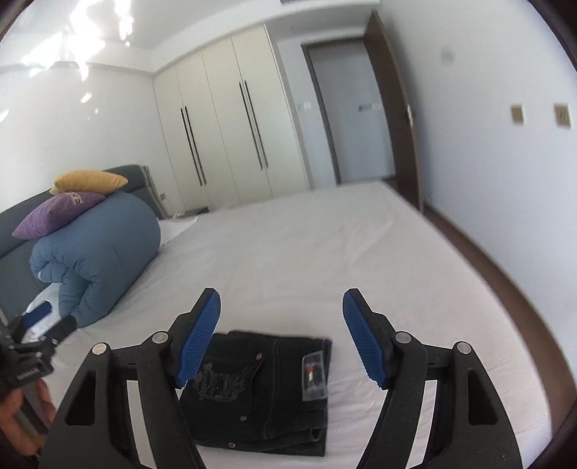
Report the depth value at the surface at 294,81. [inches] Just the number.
101.7
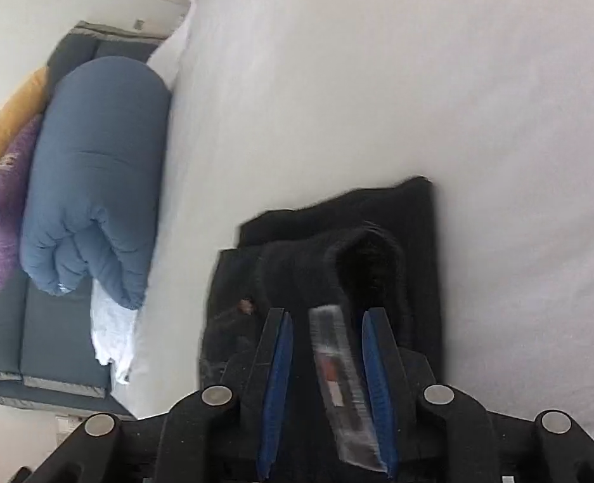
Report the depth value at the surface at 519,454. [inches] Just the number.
2.6
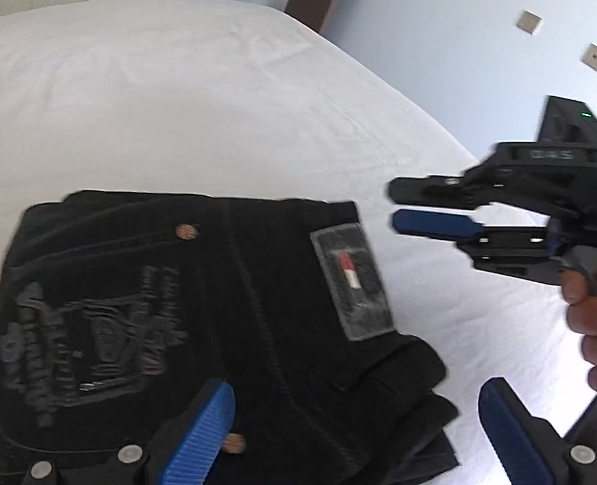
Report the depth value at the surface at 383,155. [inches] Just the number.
17.4
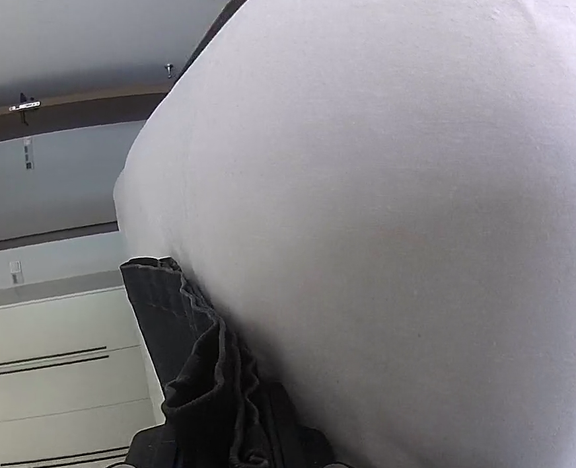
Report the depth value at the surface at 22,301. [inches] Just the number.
96.8
